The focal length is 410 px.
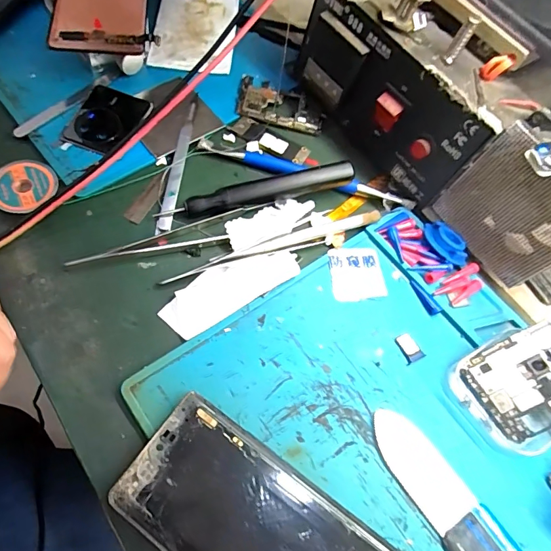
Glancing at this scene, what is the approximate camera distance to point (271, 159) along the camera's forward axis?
1.100ft

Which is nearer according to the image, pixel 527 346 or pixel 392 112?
pixel 527 346

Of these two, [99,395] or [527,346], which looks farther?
[527,346]

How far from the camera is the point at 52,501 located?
1.164ft

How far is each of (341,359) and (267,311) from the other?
0.06 meters

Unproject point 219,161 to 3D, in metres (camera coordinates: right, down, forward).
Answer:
(-0.046, -0.087, 0.324)

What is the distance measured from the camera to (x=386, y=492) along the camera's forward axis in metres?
0.24

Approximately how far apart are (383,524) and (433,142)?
23.7 cm

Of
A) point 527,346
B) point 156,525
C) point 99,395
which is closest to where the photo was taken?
point 156,525

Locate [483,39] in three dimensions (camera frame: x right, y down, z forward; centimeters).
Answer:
(12.4, -14.4, 29.4)

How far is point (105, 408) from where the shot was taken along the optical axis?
22.5 cm

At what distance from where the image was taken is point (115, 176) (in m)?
0.30

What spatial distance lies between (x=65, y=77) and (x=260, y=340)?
0.27 m

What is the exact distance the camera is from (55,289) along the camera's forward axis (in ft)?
0.82

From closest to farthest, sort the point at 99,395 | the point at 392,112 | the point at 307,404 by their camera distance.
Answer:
the point at 99,395, the point at 307,404, the point at 392,112

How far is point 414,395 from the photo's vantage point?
0.27m

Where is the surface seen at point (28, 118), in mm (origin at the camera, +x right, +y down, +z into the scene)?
(-193, -122, 302)

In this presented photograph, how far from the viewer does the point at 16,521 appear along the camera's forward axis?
0.34 meters

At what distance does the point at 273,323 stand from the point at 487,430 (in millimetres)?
143

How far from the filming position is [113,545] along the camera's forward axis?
0.35 m

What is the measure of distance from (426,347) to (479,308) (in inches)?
1.98

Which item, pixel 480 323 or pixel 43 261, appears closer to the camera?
pixel 43 261

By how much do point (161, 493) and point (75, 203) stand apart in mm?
205
